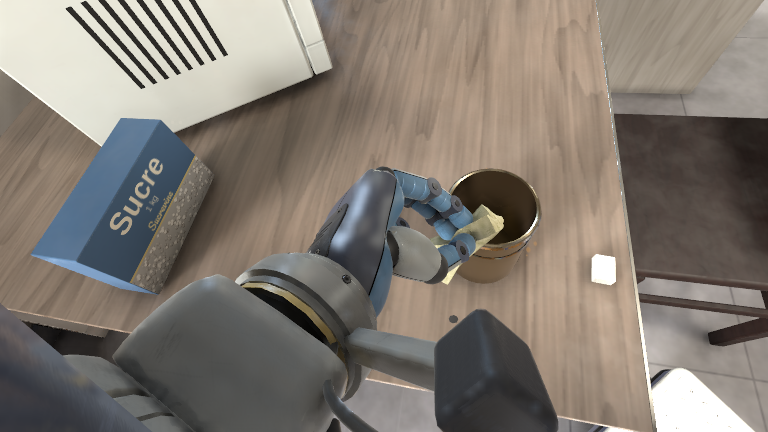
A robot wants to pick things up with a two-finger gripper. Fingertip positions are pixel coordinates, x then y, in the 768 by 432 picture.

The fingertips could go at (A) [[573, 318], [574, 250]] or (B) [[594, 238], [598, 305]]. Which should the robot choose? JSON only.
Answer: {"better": "B", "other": "misses"}

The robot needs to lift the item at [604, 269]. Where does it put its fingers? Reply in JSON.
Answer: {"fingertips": [[579, 267], [624, 275]]}

